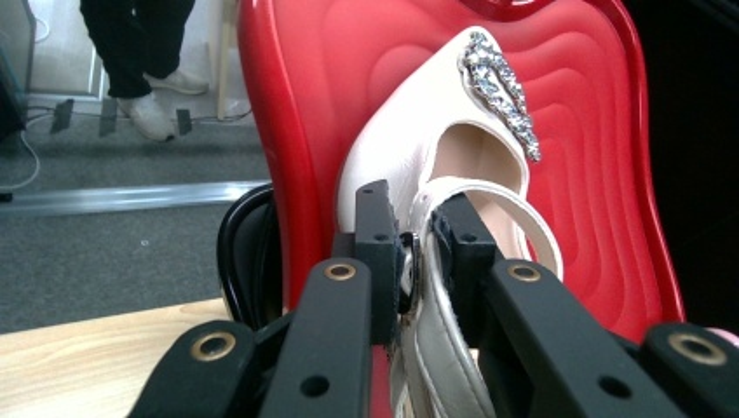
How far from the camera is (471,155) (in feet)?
0.600

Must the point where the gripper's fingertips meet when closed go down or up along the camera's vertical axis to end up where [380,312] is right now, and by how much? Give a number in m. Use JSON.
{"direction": "down", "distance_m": 0.020}

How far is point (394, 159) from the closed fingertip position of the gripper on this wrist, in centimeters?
3.7

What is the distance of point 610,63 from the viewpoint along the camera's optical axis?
0.269 meters

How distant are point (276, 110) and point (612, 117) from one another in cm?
24.0

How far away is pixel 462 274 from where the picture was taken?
0.270 feet

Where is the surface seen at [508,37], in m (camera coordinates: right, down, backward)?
(0.083, -0.103, -0.225)

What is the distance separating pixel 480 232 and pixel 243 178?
4.778 feet

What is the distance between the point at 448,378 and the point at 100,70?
186.6 centimetres

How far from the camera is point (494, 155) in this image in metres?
0.182

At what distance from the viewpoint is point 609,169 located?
0.262m

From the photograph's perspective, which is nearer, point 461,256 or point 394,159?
point 461,256

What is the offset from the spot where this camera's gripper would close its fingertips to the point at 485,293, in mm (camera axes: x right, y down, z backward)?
(14, 15, 34)

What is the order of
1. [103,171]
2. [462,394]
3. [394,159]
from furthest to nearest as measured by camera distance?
[103,171], [394,159], [462,394]

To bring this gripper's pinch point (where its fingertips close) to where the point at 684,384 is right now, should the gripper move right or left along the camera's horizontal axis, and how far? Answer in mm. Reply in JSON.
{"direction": "right", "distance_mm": 34}

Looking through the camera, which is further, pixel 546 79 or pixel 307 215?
pixel 546 79

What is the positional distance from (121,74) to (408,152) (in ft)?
4.850

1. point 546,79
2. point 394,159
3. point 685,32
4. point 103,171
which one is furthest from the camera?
point 103,171

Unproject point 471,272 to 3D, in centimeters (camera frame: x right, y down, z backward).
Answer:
(2.2, 1.4, -8.2)

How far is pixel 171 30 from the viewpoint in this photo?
52.44 inches

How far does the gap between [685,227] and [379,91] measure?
124.6cm

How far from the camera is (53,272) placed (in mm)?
1031

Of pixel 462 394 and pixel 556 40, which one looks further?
pixel 556 40

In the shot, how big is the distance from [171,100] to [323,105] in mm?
1657

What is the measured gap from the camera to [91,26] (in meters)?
1.136

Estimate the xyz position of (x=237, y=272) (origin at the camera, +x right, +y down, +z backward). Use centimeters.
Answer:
(-11.2, 5.4, -32.1)

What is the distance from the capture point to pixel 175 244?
3.928 feet
